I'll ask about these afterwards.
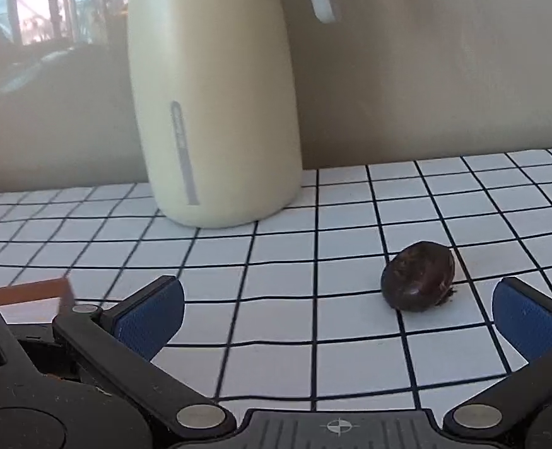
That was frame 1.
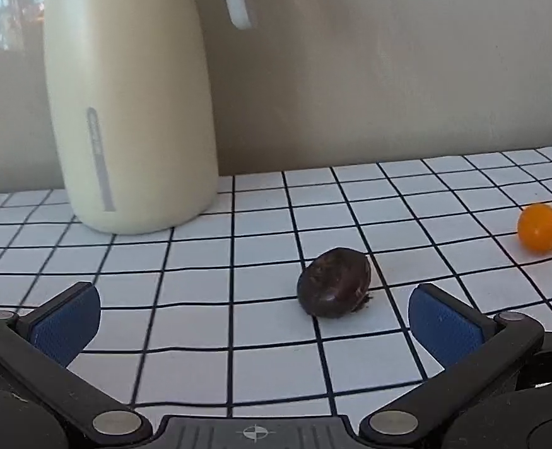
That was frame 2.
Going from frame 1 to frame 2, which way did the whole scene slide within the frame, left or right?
left

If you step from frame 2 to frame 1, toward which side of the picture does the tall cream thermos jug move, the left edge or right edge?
right edge

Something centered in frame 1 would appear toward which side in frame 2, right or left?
left

